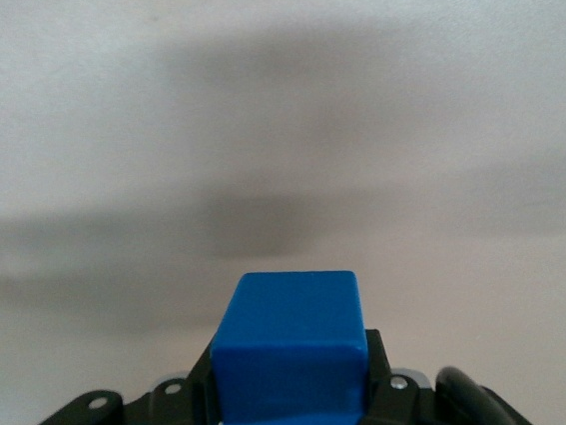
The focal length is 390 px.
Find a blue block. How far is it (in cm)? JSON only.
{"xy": [289, 350], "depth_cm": 11.6}
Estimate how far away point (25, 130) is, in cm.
29.0
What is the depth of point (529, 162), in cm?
25.6
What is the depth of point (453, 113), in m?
0.248
